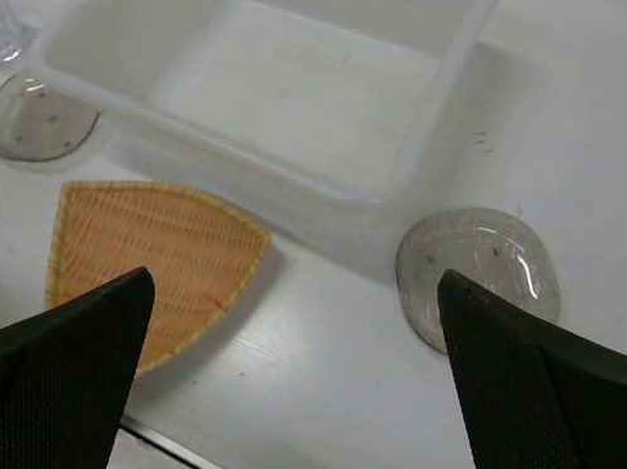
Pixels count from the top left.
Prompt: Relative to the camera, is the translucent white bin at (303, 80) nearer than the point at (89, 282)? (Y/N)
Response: N

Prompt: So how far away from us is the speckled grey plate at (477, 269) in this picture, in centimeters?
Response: Somewhere near 47.5 cm.

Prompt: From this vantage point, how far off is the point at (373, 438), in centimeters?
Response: The point at (373, 438) sits about 42.7 cm away.

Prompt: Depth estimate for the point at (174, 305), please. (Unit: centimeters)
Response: Looks like 47.3 cm.

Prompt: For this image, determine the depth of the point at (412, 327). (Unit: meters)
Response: 0.460 m.

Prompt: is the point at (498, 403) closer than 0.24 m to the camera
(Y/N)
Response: Y

